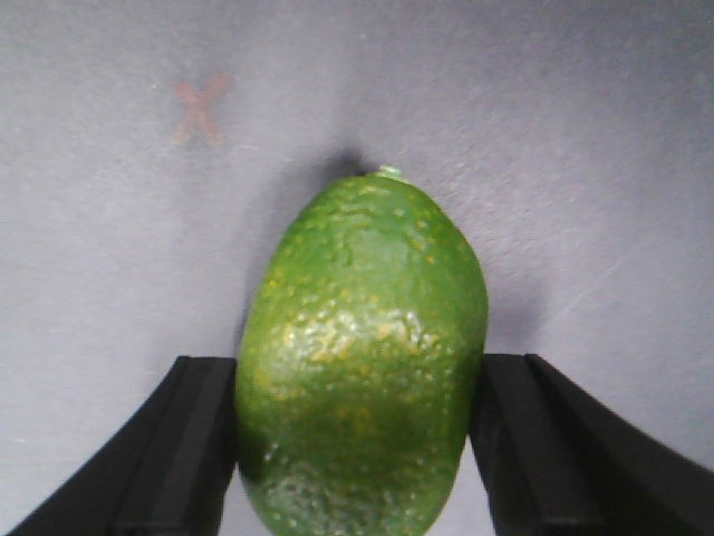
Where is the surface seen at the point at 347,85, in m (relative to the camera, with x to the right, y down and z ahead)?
(-0.002, -0.045, 0.151)

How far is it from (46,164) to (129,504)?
10.4cm

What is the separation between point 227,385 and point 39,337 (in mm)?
77

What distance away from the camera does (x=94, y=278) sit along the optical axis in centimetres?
15.4

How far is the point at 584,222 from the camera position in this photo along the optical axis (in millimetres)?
162

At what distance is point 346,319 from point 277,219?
0.187 feet

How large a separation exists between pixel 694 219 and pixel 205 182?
142 millimetres

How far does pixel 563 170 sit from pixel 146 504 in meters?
0.134

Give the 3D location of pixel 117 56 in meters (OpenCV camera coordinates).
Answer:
(-0.061, -0.050, 0.145)

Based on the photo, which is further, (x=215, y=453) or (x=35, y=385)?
(x=35, y=385)

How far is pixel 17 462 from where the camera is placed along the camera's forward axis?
161mm

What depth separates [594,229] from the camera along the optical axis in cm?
16.3

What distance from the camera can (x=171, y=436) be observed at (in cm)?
9.3

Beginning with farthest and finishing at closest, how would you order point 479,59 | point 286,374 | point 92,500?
1. point 479,59
2. point 286,374
3. point 92,500

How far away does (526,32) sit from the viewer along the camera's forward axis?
0.499ft

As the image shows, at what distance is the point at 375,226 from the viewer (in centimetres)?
11.3

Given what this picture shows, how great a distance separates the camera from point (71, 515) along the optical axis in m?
0.075

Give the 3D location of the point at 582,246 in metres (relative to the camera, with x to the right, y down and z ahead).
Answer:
(0.068, -0.001, 0.163)

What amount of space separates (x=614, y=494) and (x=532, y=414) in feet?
0.075

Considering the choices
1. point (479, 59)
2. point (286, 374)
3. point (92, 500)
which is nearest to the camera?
point (92, 500)

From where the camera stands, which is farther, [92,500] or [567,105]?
[567,105]

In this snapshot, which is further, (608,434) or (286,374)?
(286,374)

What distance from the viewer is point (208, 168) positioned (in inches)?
5.96
